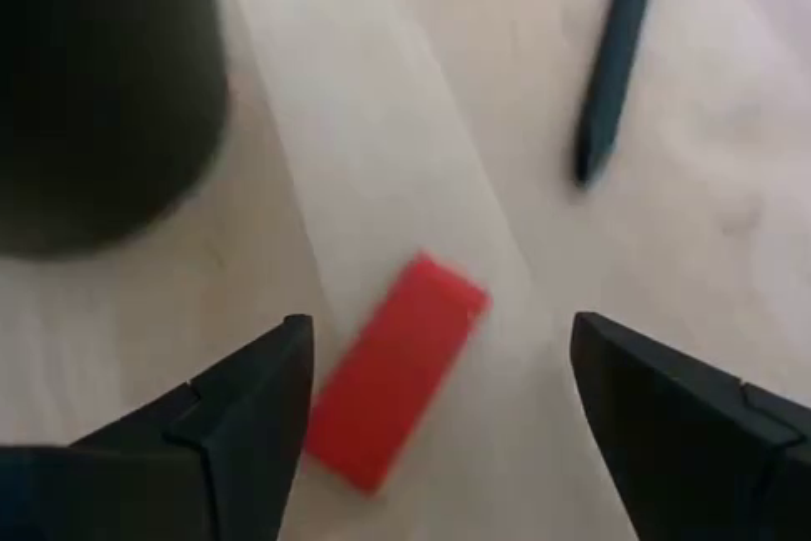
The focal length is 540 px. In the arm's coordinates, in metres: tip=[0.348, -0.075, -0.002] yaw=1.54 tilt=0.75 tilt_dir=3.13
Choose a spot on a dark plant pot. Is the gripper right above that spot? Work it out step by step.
Dark plant pot: at (20, 91)
Going straight down, the gripper lands at: (439, 341)
Gap right in the picture ≈ -0.061 m
Gap up in the picture ≈ 0.023 m
Picture right, in the arm's axes = (cos(yaw), sin(yaw)) = (cos(1.54), sin(1.54)) = (0.031, 1.000)
Picture up, in the arm's axes = (-sin(yaw), cos(yaw)) = (-1.000, 0.031)
Move = gap right · picture right + gap up · picture up = -0.061 · (0.031, 1.000) + 0.023 · (-1.000, 0.031) = (-0.025, -0.060) m
New position = tip + move = (0.348, -0.075) + (-0.025, -0.060) = (0.323, -0.135) m
Distance to move = √((-0.025)² + (-0.060)²) = 0.065 m
Lined up (within 0.02 m)? 0.065 ≥ 0.02, so no
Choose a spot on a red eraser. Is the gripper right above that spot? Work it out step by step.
Red eraser: at (396, 369)
Going straight down, the gripper lands at: (439, 341)
Gap right in the picture ≈ -0.009 m
Gap up in the picture ≈ -0.006 m
Picture right, in the arm's axes = (cos(yaw), sin(yaw)) = (cos(1.54), sin(1.54)) = (0.031, 1.000)
Picture up, in the arm's axes = (-sin(yaw), cos(yaw)) = (-1.000, 0.031)
Move = gap right · picture right + gap up · picture up = -0.009 · (0.031, 1.000) + (-0.006) · (-1.000, 0.031) = (0.006, -0.009) m
New position = tip + move = (0.348, -0.075) + (0.006, -0.009) = (0.354, -0.084) m
Distance to move = √(0.006² + (-0.009)²) = 0.011 m
Lined up (within 0.02 m)? 0.011 < 0.02, so yes
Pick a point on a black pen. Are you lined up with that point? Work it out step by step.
Black pen: at (613, 64)
Going straight down, the gripper lands at: (439, 341)
Gap right in the picture ≈ 0.047 m
Gap up in the picture ≈ 0.071 m
Picture right, in the arm's axes = (cos(yaw), sin(yaw)) = (cos(1.54), sin(1.54)) = (0.031, 1.000)
Picture up, in the arm's axes = (-sin(yaw), cos(yaw)) = (-1.000, 0.031)
Move = gap right · picture right + gap up · picture up = 0.047 · (0.031, 1.000) + 0.071 · (-1.000, 0.031) = (-0.070, 0.049) m
New position = tip + move = (0.348, -0.075) + (-0.070, 0.049) = (0.278, -0.026) m
Distance to move = √((-0.070)² + 0.049²) = 0.085 m
Lined up (within 0.02 m)? 0.085 ≥ 0.02, so no
